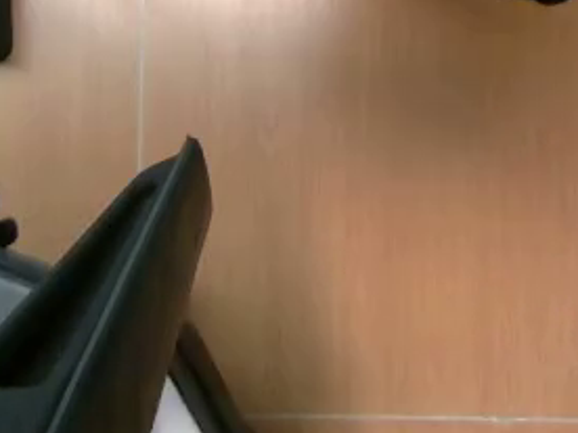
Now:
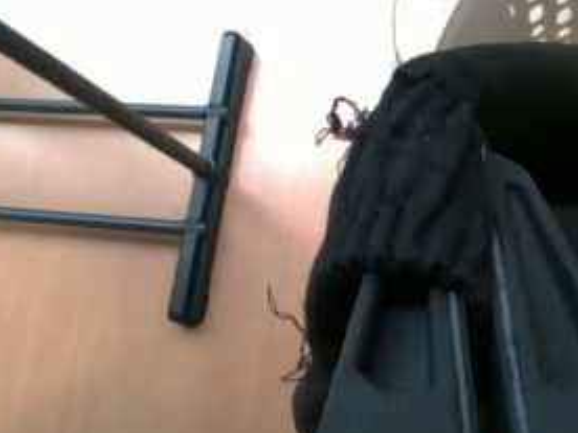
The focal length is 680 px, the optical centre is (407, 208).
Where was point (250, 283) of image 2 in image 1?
[61, 3]
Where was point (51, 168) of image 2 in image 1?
out of view
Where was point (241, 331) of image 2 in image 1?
[55, 54]
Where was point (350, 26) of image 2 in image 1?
out of view
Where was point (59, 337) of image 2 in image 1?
out of view
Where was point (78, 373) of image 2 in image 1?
out of view
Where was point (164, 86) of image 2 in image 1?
out of view
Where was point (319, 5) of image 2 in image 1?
out of view
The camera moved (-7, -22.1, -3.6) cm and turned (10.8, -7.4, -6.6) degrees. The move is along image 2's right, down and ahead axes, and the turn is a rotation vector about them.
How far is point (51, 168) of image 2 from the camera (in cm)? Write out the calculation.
In image 1: out of view, so can't triangulate
Estimated depth ≈ 98.5 cm
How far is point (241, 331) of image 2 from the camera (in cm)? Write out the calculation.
In image 1: (55, 54)
Lens distortion: small
Corrected for the turn = (55, 54) rotated by (-10.8, 7.4, 6.6) degrees = (179, 158)
Disparity in y = 158 - 331 = -173 px
Pixels from centre = 158 - 208 = -50 px
Depth = (focal length * move down - pixels from centre * move ahead) / disparity = (680 * (-22.1) - (-50) * (-3.6)) / (-173) = (-15028 - 180) / (-173) = -15208 / (-173) = 87.9 cm
